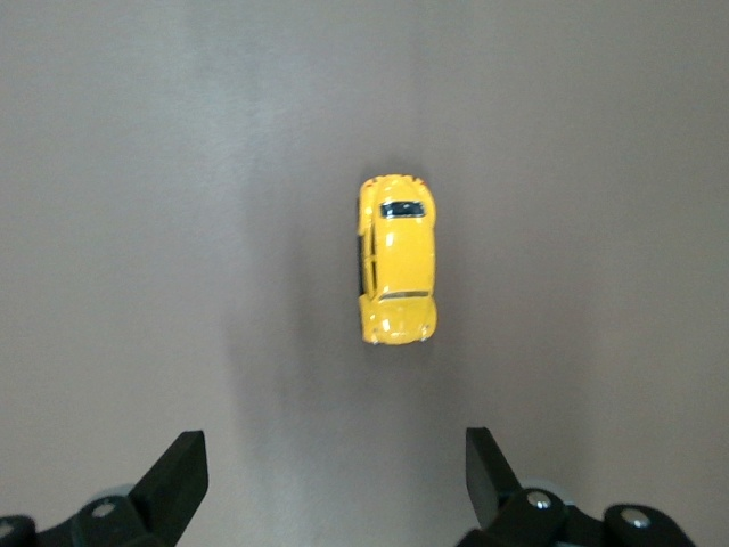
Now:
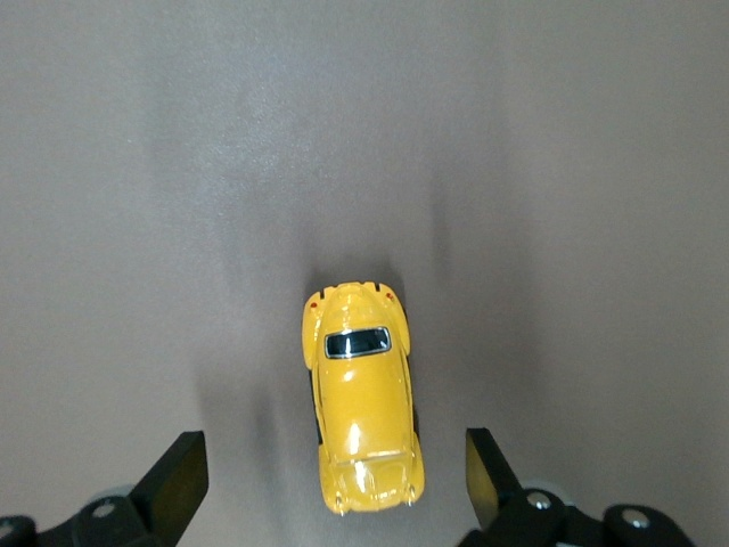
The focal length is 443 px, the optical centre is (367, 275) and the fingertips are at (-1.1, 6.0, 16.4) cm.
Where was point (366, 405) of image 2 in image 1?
[404, 253]
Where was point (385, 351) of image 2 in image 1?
[419, 217]
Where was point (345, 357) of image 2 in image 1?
[392, 217]
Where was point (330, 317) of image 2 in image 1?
[382, 192]
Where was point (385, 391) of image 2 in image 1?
[418, 245]
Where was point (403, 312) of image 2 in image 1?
[433, 199]
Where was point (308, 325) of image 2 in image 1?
[364, 200]
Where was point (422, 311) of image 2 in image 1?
[442, 201]
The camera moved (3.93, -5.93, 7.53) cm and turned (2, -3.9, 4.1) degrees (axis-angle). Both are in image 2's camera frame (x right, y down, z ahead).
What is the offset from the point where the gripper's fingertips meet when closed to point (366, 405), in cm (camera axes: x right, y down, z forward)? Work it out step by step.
In image 1: (404, 253)
Lens distortion: small
Without the rotation = (404, 253) rotated by (-2, 3.9, -4.1) degrees = (433, 265)
Shift in y = 265 − 405 = -140 px
Pixels from centre = 265 − 275 = -10 px
Depth = (focal length × move down − pixels from centre × move ahead) / shift = (443 × (-5.93) − (-10) × 7.53) / (-140) = (-2626.99 − (-75.3)) / (-140) = -2551.69 / (-140) = 18.2 cm
Right of the camera = (x − centre x) × depth / focal length = (366 − 367) × 18.2 / 443 = 0.0 cm
Down from the camera = (y − centre y) × depth / focal length = (405 − 275) × 18.2 / 443 = 5.3 cm
Offset = (right, down, depth) − fingertips = (0.0, 5.3, 18.2) − (-1.1, 6.0, 16.4) = (1.1, -0.7, 1.8) cm
Between the fingers? no
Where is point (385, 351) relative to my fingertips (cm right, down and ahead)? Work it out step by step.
In image 1: (419, 217)
Lens distortion: small
Without the rotation = (419, 217) rotated by (-2, 3.9, -4.1) degrees = (446, 227)
Shift in y = 227 − 351 = -124 px
Pixels from centre = 227 − 275 = -48 px
Depth = (focal length × move down − pixels from centre × move ahead) / shift = (443 × (-5.93) − (-48) × 7.53) / (-124) = (-2626.99 − (-361.44)) / (-124) = -2265.55 / (-124) = 18.3 cm
Right of the camera = (x − centre x) × depth / focal length = (385 − 367) × 18.3 / 443 = 0.7 cm
Down from the camera = (y − centre y) × depth / focal length = (351 − 275) × 18.3 / 443 = 3.1 cm
Offset = (right, down, depth) − fingertips = (0.7, 3.1, 18.3) − (-1.1, 6.0, 16.4) = (1.8, -2.9, 1.9) cm
Between the fingers? no
